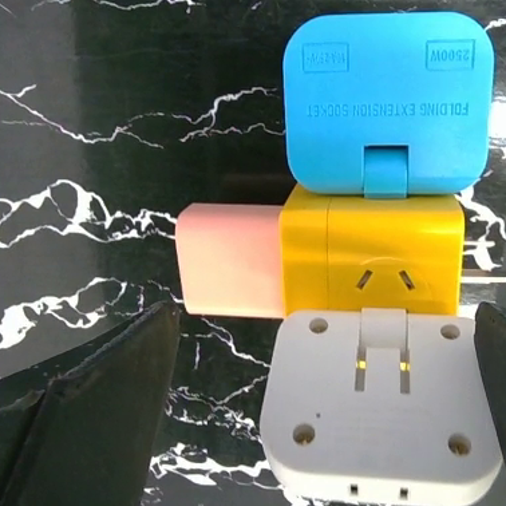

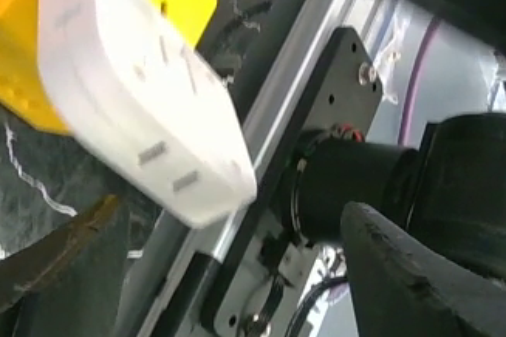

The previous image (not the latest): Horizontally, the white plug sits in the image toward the right.
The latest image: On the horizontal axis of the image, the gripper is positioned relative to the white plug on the right.
